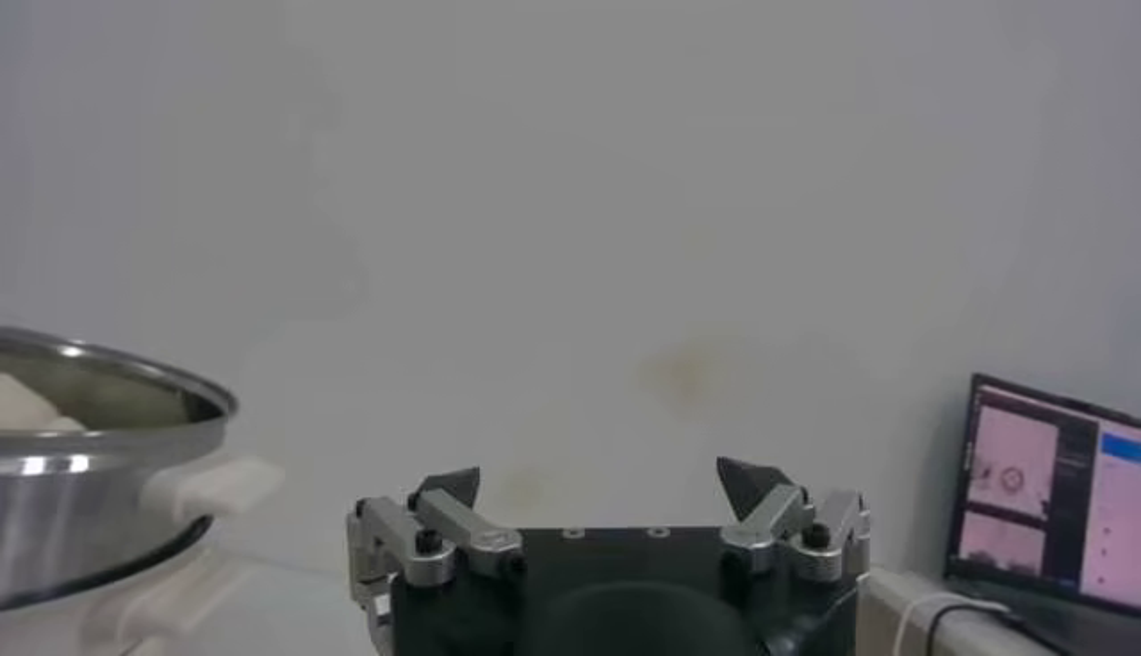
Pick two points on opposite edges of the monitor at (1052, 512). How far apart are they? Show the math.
Physical size ≈ 23.2 cm
Edges: (1042, 590), (1069, 400)
Size in the image = √((1069 - 1042)² + (590 - 400)²) = 192 px
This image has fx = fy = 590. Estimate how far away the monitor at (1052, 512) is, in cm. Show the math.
Distance from the camera = focal length · physical size / size in the image = 590 · 23.2 / 192 = 71.3 cm
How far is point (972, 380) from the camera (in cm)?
70.9
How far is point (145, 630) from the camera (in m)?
0.284
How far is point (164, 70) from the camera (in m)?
0.663
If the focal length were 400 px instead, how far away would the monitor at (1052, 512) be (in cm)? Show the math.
Distance from the camera = focal length · physical size / size in the image = 400 · 23.2 / 192 = 48.3 cm
